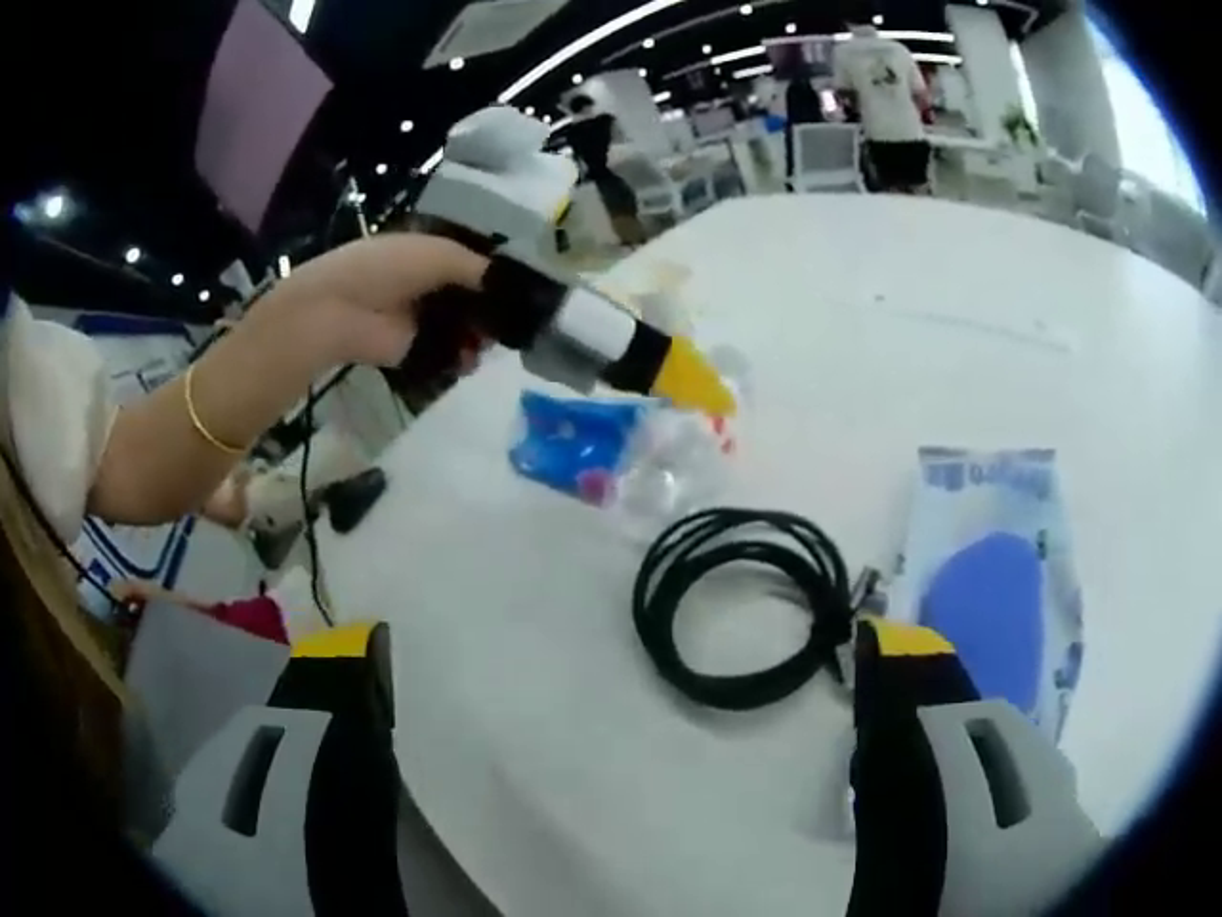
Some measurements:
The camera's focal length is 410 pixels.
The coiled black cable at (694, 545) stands 2.8 cm high.
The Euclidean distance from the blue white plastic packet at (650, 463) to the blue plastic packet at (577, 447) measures 9.3 cm.
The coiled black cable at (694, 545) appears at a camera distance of 22.4 cm.
